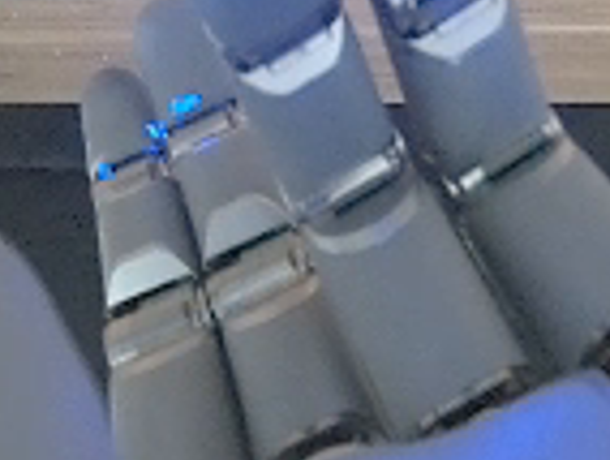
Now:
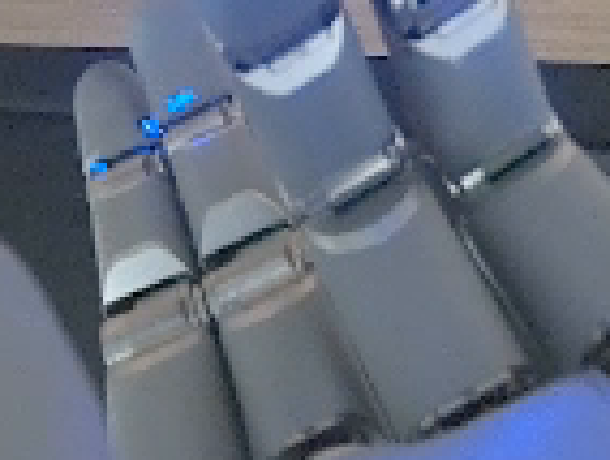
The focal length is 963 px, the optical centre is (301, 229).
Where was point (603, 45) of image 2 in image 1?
out of view
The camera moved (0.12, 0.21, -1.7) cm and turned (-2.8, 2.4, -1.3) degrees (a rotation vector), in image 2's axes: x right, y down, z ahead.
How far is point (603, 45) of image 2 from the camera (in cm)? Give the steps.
Match in image 1: out of view, so can't triangulate
Depth ~ 59.3 cm
